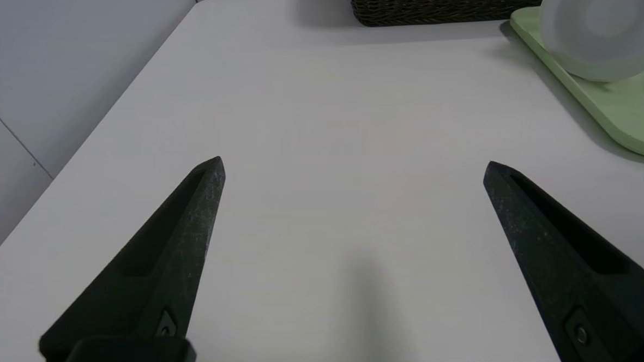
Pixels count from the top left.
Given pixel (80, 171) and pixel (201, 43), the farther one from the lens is pixel (201, 43).
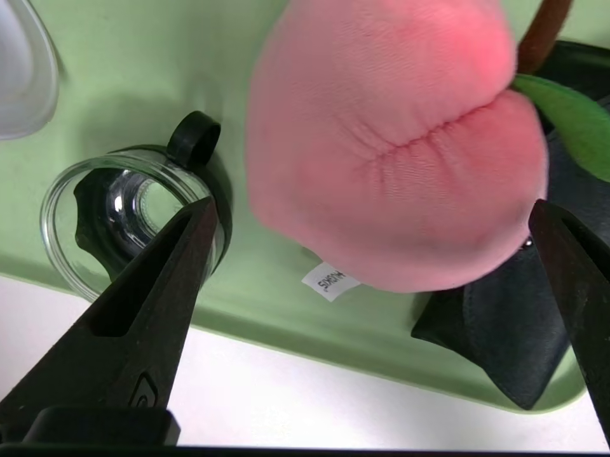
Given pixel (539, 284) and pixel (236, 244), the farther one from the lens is pixel (236, 244).
